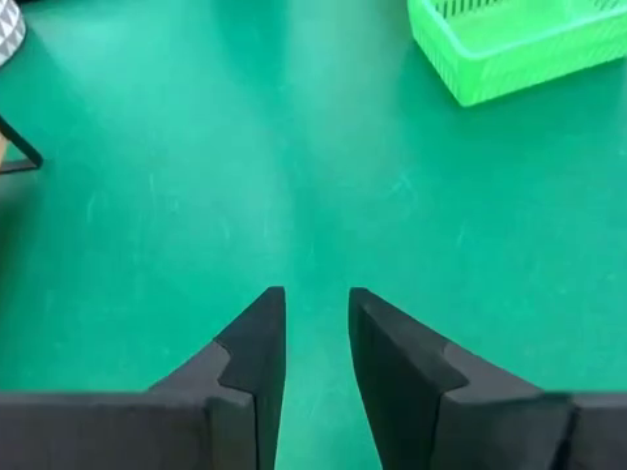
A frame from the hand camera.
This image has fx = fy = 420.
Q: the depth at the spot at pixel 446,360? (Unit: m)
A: 0.069 m
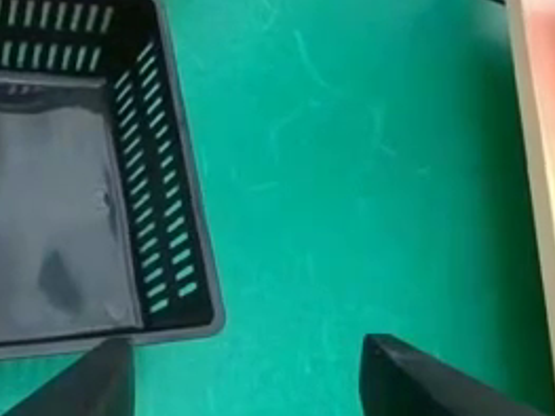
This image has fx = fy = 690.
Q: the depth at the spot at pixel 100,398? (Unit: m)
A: 0.077 m
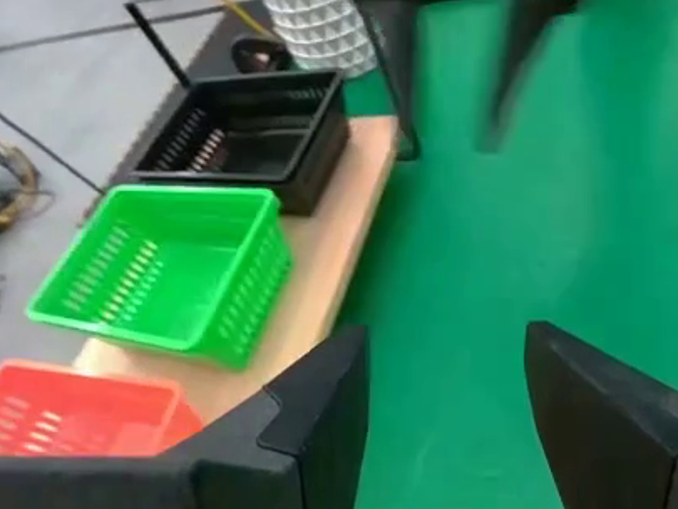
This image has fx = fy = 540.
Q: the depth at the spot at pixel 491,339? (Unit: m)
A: 0.349 m
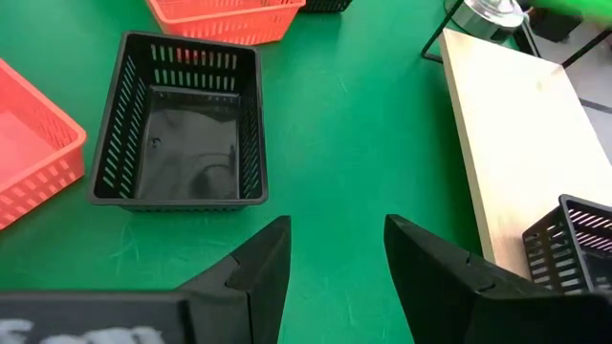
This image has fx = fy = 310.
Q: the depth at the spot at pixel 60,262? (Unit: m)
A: 0.208 m
